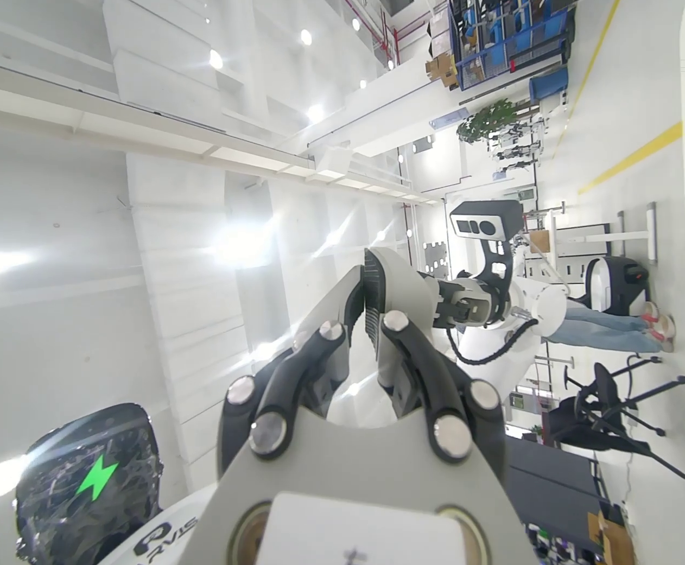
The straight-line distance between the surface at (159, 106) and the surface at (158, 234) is 1.9 m.
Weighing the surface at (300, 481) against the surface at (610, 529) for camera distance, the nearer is the surface at (300, 481).
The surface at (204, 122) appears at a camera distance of 4.0 m.
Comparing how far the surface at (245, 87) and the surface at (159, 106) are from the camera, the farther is the surface at (245, 87).
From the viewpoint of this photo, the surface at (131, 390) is 4.2 m away.
